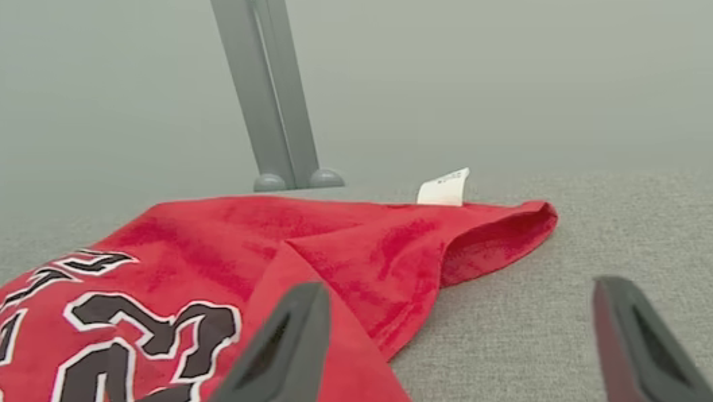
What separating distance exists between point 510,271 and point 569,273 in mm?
29

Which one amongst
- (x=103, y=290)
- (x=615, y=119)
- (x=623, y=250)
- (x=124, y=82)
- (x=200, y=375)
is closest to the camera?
(x=200, y=375)

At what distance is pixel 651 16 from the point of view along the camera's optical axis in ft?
2.074

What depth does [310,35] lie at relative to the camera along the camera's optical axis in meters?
0.703

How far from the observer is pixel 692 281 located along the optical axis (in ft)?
0.956

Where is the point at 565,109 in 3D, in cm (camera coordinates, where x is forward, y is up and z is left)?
(69.0, 9.6, -22.1)

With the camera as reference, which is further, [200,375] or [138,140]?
[138,140]

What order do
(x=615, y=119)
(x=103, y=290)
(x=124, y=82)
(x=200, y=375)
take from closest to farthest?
(x=200, y=375), (x=103, y=290), (x=615, y=119), (x=124, y=82)

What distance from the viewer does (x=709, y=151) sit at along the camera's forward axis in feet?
2.233

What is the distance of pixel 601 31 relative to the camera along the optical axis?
646mm

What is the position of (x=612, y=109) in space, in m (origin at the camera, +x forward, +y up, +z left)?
(0.681, 0.096, -0.270)

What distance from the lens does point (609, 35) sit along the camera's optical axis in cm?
64.6

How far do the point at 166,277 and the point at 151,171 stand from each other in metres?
0.524

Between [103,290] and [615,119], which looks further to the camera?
[615,119]

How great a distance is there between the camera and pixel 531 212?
33.0cm

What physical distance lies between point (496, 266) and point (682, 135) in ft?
1.529

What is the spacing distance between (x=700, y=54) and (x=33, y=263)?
608 millimetres

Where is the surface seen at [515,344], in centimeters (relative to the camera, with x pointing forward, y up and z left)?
(27.0, -6.0, -6.7)

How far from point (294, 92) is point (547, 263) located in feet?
1.544

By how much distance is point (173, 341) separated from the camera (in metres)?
0.271

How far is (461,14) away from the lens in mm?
664

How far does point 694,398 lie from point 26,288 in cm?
28.7

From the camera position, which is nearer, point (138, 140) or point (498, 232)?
point (498, 232)
